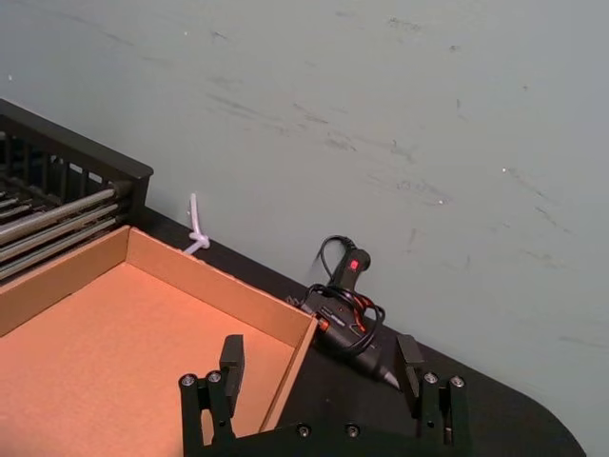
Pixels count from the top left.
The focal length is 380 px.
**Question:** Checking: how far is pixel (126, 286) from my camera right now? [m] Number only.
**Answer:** 0.339

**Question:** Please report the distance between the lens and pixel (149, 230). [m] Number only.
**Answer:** 0.429

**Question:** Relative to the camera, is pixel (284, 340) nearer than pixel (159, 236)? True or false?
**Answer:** True

